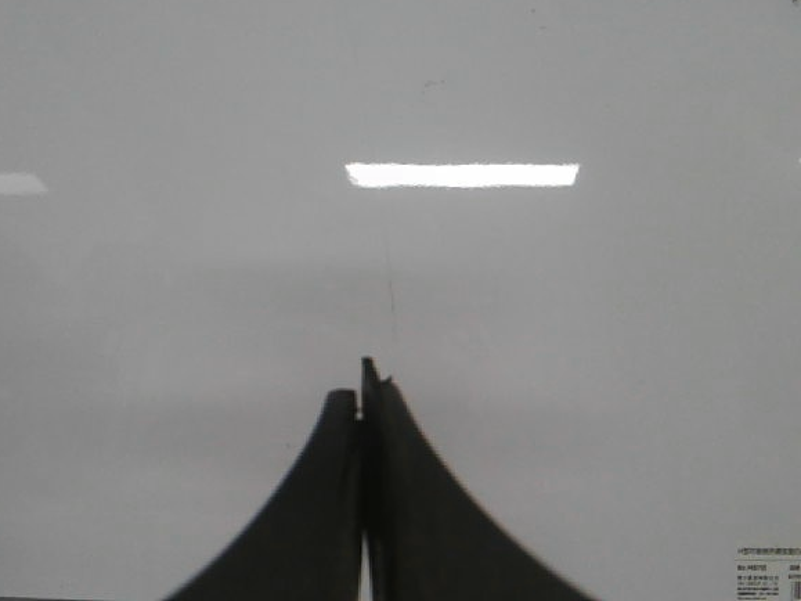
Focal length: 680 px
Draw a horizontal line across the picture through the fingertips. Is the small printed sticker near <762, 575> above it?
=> No.
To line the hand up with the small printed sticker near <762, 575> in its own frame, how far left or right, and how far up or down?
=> You'd move 18.5 centimetres right and 18.0 centimetres down.
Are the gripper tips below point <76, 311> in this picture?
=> Yes.
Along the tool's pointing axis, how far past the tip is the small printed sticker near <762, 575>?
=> 14.8 centimetres along the approach axis.
